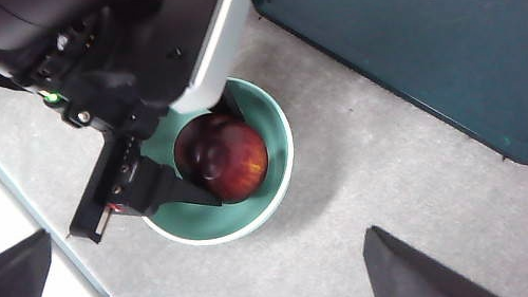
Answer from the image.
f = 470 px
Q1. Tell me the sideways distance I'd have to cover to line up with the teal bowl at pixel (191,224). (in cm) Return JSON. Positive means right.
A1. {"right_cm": -1.2}

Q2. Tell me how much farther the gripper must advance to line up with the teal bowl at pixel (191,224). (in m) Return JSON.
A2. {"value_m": 0.176}

